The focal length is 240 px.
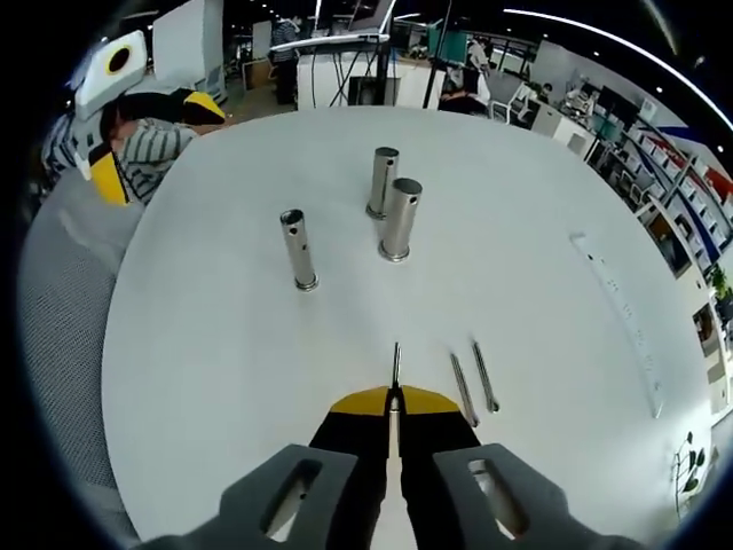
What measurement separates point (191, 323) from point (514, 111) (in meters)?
3.762

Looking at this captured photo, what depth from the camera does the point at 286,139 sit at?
0.311 m

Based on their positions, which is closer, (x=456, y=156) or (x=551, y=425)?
(x=551, y=425)

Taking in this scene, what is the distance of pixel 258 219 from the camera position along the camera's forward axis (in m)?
0.207

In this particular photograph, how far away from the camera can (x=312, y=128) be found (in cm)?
33.7

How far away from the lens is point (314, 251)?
192 mm

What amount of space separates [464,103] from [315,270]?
7.541 ft

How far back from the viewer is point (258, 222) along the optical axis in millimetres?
204

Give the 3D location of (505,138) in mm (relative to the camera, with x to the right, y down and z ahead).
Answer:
(295, -337, 447)

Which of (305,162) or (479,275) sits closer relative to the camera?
(479,275)

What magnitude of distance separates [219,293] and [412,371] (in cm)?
15.5

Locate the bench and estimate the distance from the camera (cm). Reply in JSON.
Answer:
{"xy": [207, 379], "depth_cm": 12.3}

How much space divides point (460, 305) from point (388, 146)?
0.259 m

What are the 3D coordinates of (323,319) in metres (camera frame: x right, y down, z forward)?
(-0.039, 0.026, 0.161)

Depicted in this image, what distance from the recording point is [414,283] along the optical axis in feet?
0.609

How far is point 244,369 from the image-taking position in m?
0.133

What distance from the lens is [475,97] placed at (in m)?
1.602
